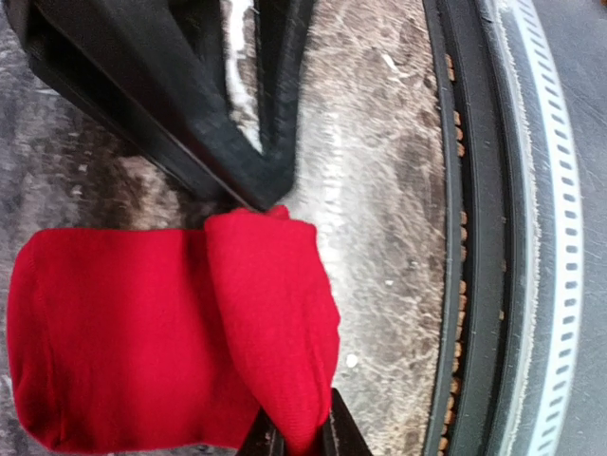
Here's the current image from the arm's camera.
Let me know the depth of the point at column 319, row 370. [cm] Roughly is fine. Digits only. 7
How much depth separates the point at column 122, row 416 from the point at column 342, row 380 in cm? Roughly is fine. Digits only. 3
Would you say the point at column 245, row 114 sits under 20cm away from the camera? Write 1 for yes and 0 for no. 1
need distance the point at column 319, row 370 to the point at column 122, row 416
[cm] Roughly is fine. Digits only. 7
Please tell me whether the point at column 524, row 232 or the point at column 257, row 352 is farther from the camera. point at column 524, row 232
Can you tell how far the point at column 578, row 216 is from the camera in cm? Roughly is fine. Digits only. 16
